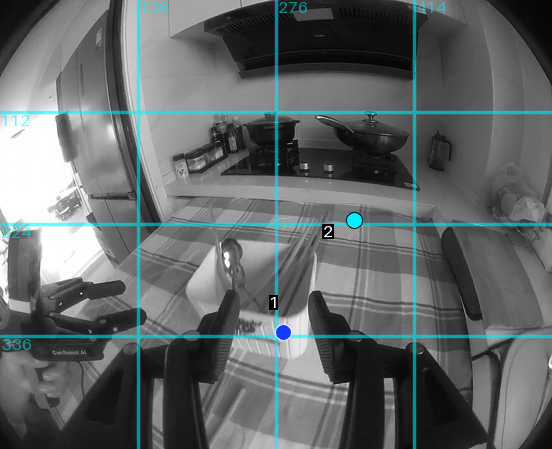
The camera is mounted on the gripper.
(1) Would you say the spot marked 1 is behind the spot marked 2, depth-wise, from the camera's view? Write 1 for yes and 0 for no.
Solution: 0
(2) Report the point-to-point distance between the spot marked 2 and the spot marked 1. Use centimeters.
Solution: roughly 42.9 centimetres
